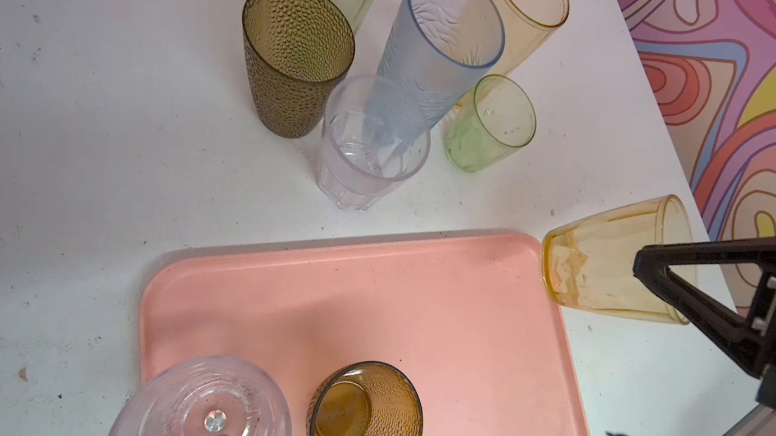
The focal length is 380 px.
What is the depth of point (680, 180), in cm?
60.5
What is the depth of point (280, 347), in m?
0.298
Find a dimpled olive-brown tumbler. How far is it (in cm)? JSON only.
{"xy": [366, 418], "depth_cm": 30.9}
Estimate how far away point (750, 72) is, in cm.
57.3
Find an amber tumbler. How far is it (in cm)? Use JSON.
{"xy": [299, 35], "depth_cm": 31.1}
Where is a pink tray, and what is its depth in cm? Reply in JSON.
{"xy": [441, 306], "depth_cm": 36.8}
